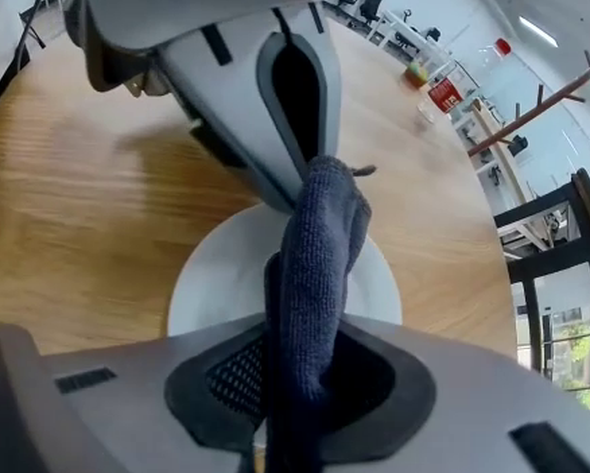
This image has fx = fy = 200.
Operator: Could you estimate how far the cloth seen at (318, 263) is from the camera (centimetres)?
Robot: 7.9 centimetres
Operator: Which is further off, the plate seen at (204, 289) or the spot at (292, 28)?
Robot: the plate seen at (204, 289)
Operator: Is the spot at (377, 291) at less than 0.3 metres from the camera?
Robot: yes
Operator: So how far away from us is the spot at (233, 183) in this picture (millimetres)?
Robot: 134 millimetres
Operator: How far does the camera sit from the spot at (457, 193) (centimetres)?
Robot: 28.3 centimetres
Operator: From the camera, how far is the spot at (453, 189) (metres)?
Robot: 0.279 metres
